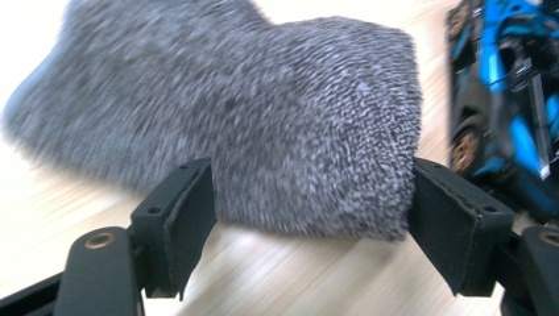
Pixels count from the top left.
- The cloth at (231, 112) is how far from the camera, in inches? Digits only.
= 4.0
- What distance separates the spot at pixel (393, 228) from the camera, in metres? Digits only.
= 0.087
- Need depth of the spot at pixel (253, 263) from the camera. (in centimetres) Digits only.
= 10.9
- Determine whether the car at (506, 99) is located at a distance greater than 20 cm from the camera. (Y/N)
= N
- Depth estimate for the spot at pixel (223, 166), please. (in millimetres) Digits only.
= 99
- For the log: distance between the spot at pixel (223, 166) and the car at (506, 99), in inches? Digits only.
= 4.6
